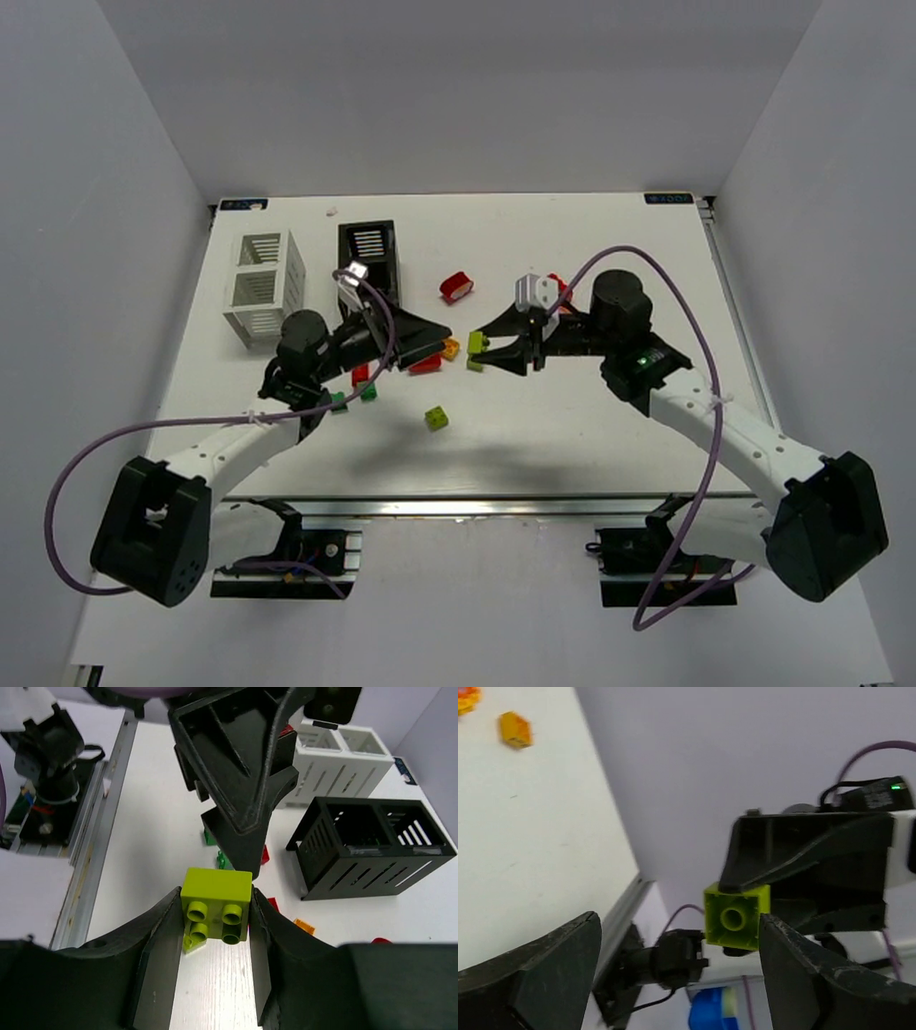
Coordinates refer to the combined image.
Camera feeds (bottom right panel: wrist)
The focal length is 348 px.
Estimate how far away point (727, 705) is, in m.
0.666
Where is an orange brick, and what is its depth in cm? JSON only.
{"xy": [514, 729], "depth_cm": 41.8}
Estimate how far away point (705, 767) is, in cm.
71.8
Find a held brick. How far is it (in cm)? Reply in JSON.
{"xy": [737, 916], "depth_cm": 19.9}
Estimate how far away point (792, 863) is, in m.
0.201
